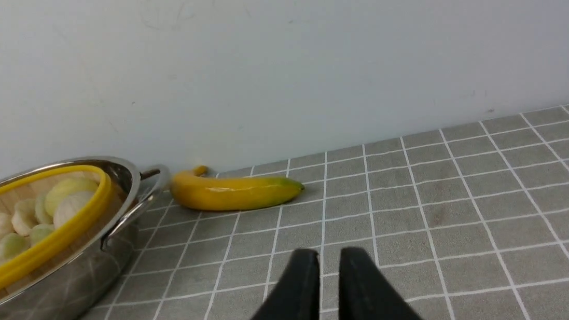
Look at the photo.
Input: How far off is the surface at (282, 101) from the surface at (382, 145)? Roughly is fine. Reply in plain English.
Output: approx 135 mm
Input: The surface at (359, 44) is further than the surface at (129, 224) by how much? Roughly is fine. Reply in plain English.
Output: The surface at (359, 44) sits 72 mm further back.
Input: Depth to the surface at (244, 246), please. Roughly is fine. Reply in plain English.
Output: It's 466 mm away.
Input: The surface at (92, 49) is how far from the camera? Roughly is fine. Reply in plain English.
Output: The camera is 567 mm from the surface at (92, 49).
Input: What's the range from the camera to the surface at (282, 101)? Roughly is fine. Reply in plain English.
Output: That's 581 mm.
